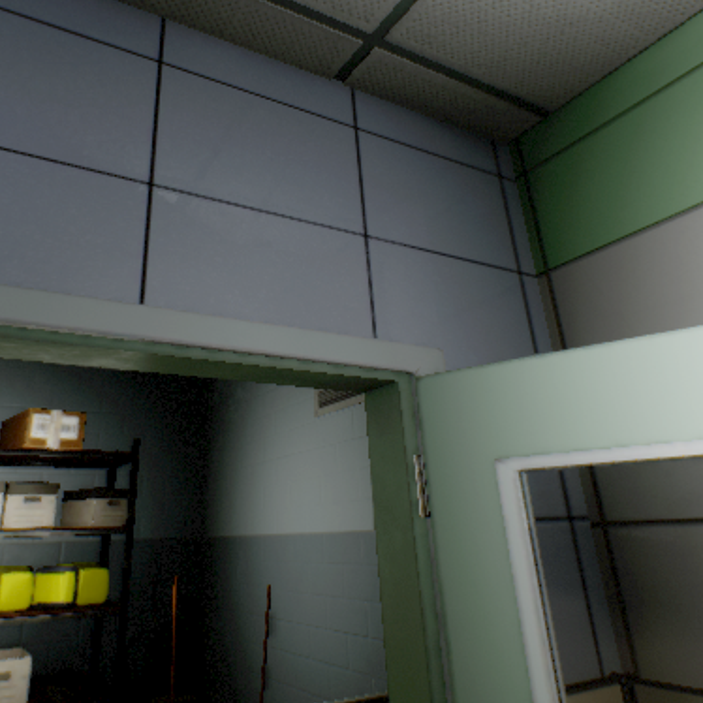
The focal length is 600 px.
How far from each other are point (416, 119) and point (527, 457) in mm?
1529

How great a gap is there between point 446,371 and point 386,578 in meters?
0.68

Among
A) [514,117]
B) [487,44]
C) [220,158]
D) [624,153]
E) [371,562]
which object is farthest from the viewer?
[371,562]

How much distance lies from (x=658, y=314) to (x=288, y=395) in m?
2.64

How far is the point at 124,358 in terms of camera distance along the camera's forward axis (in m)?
1.65

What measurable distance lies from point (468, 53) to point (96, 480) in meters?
4.32

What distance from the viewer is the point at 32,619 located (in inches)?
153

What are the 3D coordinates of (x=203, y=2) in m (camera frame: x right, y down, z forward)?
(-0.51, -1.21, 1.88)

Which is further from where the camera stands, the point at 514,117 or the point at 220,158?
the point at 514,117

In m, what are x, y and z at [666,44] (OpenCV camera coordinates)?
(1.20, -1.19, 2.29)

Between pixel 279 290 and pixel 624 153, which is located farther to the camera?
pixel 624 153

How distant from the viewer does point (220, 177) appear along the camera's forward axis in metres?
1.90

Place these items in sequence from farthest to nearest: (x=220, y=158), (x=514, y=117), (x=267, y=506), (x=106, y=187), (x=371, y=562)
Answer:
1. (x=267, y=506)
2. (x=371, y=562)
3. (x=514, y=117)
4. (x=220, y=158)
5. (x=106, y=187)

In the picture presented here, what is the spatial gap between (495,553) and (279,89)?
1708mm

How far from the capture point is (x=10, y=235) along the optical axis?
148 centimetres

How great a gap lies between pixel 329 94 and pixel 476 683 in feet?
6.56

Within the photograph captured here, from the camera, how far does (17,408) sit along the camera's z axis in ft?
15.5

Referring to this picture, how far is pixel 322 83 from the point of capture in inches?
90.3

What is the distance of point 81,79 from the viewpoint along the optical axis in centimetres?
169

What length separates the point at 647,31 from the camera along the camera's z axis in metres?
2.23

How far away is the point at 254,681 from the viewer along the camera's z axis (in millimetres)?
4346

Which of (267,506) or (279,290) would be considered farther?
(267,506)

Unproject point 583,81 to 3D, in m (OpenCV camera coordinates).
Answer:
(0.97, -1.14, 2.49)
